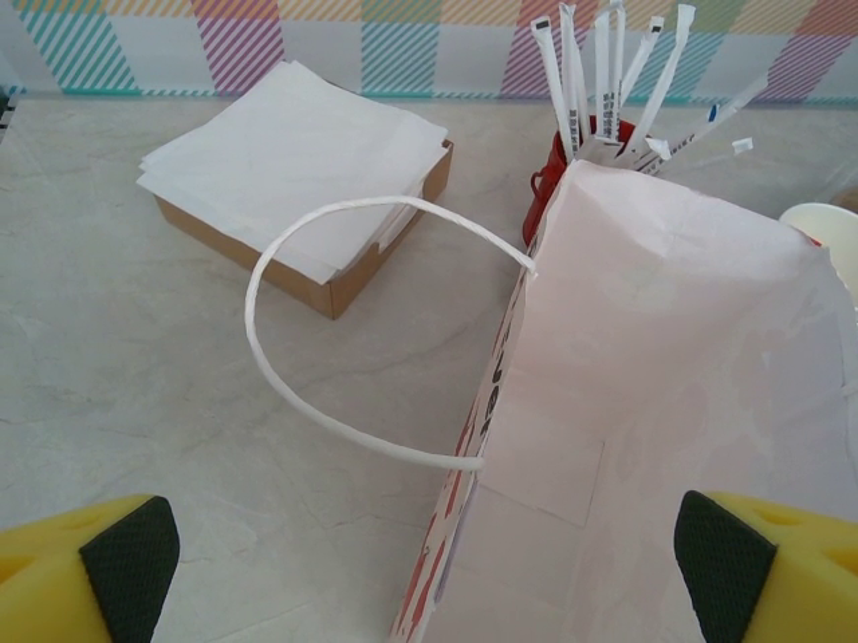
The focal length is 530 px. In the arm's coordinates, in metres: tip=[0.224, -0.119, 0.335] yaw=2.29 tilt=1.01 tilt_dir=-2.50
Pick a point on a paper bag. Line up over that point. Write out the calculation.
Paper bag: at (675, 355)
Where the gripper would land: (369, 615)
Error right in the image ≈ 0.166 m
Error up in the image ≈ 0.124 m
Image right, in the arm's axes = (cos(yaw), sin(yaw)) = (cos(2.29), sin(2.29)) = (-0.659, 0.752)
Image up, in the arm's axes = (-sin(yaw), cos(yaw)) = (-0.752, -0.659)
Move = error right × image right + error up × image up = 0.166 × (-0.659, 0.752) + 0.124 × (-0.752, -0.659) = (-0.203, 0.043) m
Goal = tip + move = (0.224, -0.119) + (-0.203, 0.043) = (0.021, -0.076) m
Distance to move = √((-0.203)² + 0.043²) = 0.208 m
Lined up to begin with (within 0.02 m)? 0.208 ≥ 0.02, so no
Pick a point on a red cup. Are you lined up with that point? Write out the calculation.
Red cup: at (540, 188)
Where the gripper would land: (369, 615)
Error right in the image ≈ 0.140 m
Error up in the image ≈ 0.340 m
Image right, in the arm's axes = (cos(yaw), sin(yaw)) = (cos(2.29), sin(2.29)) = (-0.659, 0.752)
Image up, in the arm's axes = (-sin(yaw), cos(yaw)) = (-0.752, -0.659)
Move = error right × image right + error up × image up = 0.140 × (-0.659, 0.752) + 0.340 × (-0.752, -0.659) = (-0.348, -0.119) m
Goal = tip + move = (0.224, -0.119) + (-0.348, -0.119) = (-0.124, -0.238) m
Distance to move = √((-0.348)² + (-0.119)²) = 0.368 m
Lined up (within 0.02 m)? 0.368 ≥ 0.02, so no
